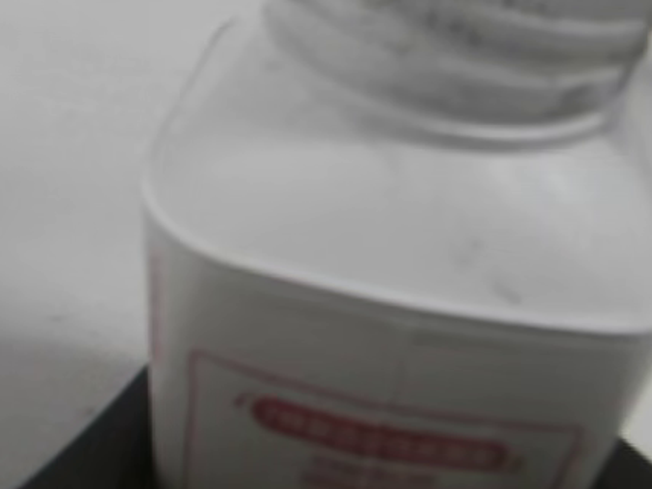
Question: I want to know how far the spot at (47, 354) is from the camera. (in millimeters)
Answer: 164 millimetres.

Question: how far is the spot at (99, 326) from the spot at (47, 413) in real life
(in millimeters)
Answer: 24 millimetres.

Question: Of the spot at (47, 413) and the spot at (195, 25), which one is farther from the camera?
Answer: The spot at (195, 25).

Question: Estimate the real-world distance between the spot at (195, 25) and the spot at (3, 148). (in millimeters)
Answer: 103 millimetres.

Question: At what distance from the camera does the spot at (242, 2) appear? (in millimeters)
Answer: 309 millimetres.

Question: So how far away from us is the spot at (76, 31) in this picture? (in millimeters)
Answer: 268 millimetres.

